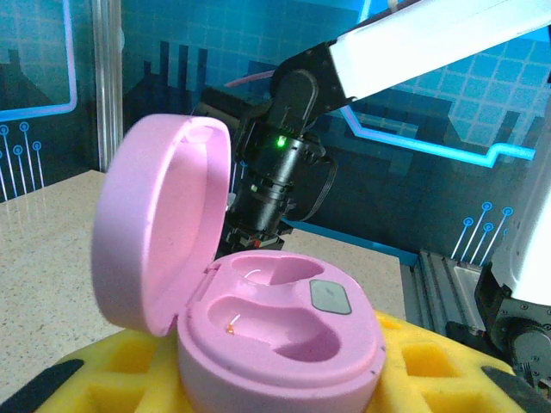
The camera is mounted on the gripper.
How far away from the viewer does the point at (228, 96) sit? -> approx. 33.4 cm
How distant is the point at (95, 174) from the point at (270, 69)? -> approx. 45.7 cm
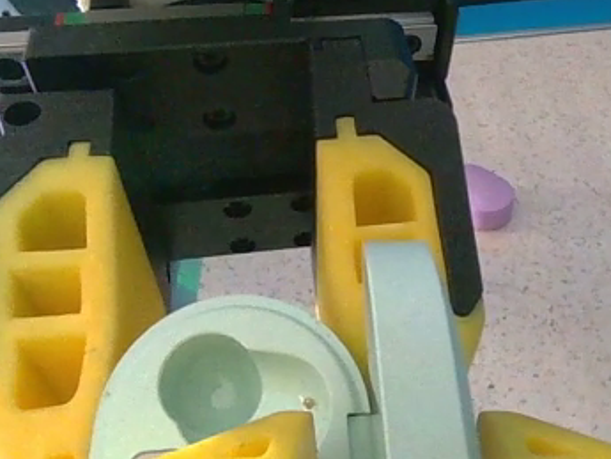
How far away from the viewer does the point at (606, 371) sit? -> approx. 41.2 cm
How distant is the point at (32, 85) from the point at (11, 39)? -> approx. 1.3 cm
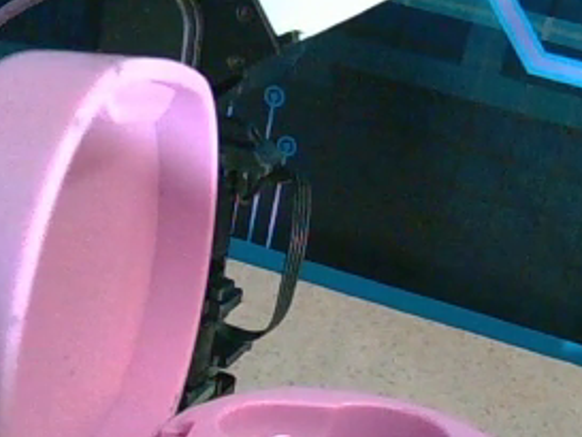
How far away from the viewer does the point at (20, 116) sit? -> approx. 6.3 cm
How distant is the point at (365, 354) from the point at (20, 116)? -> approx. 54.9 cm
